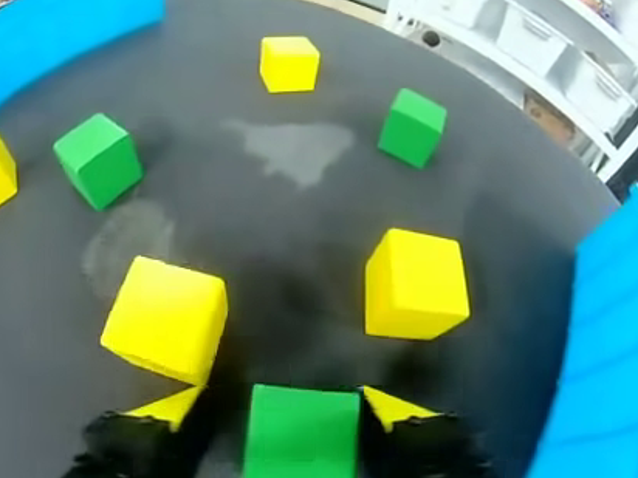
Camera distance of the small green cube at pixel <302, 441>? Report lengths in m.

0.070 metres

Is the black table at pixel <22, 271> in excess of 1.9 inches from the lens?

yes

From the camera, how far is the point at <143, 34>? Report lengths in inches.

9.3 inches

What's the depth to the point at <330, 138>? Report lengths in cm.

17.8 centimetres

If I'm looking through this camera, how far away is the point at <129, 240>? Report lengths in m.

0.123 metres

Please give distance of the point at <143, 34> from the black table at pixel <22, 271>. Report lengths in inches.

9.9 inches

